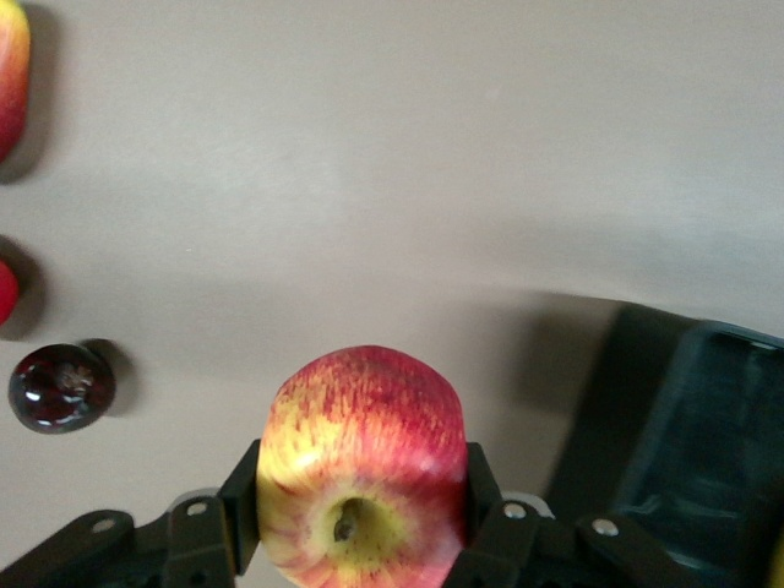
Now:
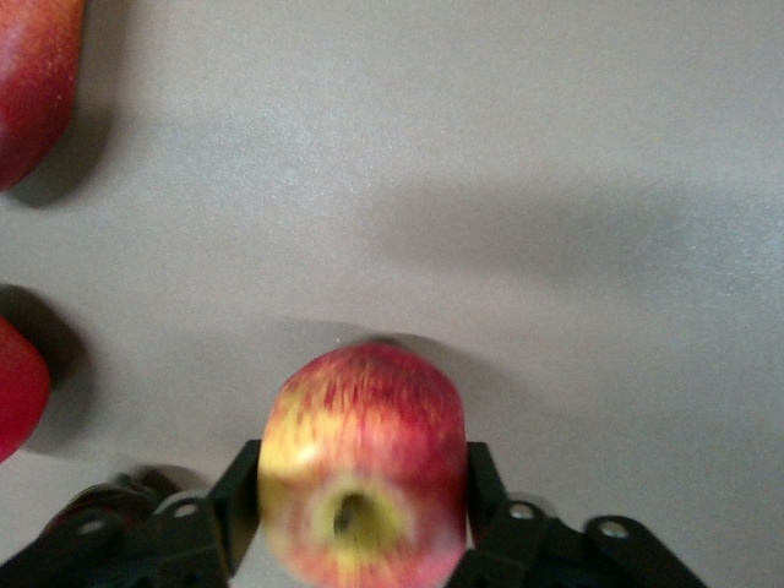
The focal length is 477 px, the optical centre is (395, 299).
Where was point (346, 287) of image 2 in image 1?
[188, 218]
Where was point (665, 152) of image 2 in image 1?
[341, 134]
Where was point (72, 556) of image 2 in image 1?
on the gripper
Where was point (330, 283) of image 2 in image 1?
[179, 217]
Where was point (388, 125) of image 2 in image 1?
[200, 128]
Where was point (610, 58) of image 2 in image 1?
[307, 88]
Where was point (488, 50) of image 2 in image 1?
[246, 87]
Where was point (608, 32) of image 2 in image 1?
[303, 76]
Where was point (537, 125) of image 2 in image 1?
[276, 124]
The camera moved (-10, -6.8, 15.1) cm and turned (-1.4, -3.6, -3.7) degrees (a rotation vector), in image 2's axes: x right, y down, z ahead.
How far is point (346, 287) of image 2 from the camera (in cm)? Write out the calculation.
In image 1: (188, 218)
Lens distortion: small
With the camera's turn undone = (188, 218) rotated by (1.4, 3.6, 3.7) degrees = (228, 196)
Parallax in x = 228 − 346 = -118 px
Pixels from centre = 228 − 395 = -167 px
Depth = (focal length × move right − pixels from centre × move ahead) ÷ parallax = (477 × (-10) − (-167) × 15.1) ÷ (-118) = (-4770 − (-2521.7)) ÷ (-118) = -2248.3 ÷ (-118) = 19.1 cm
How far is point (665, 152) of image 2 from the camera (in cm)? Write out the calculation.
In image 1: (341, 134)
Lens distortion: small
With the camera's turn undone = (341, 134) rotated by (1.4, 3.6, 3.7) degrees = (382, 119)
Parallax in x = 382 − 665 = -283 px
Pixels from centre = 382 − 395 = -13 px
Depth = (focal length × move right − pixels from centre × move ahead) ÷ parallax = (477 × (-10) − (-13) × 15.1) ÷ (-283) = (-4770 − (-196.3)) ÷ (-283) = -4573.7 ÷ (-283) = 16.2 cm
